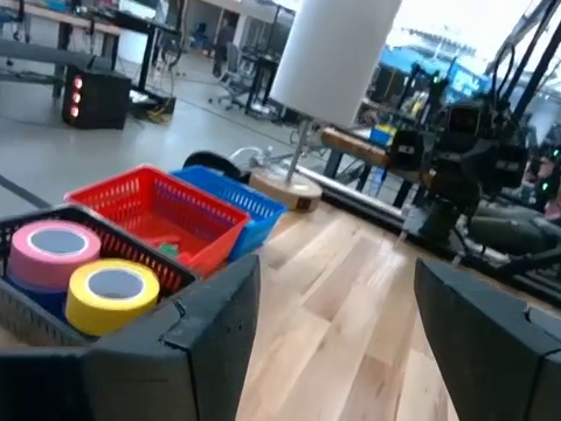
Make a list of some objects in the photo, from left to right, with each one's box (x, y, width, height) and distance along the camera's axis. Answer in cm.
1. blue tape roll: [7, 274, 60, 45]; 28.5 cm
2. pink tape roll: [8, 220, 94, 70]; 28.2 cm
3. red plastic basket: [65, 166, 184, 110]; 46.4 cm
4. yellow tape roll: [65, 258, 95, 79]; 27.2 cm
5. office chair: [152, 33, 33, 40]; 484.2 cm
6. blue plastic basket: [171, 166, 115, 96]; 53.2 cm
7. office chair: [189, 22, 20, 27]; 486.8 cm
8. office chair: [208, 43, 44, 67]; 521.2 cm
9. white table lamp: [270, 0, 131, 182]; 58.8 cm

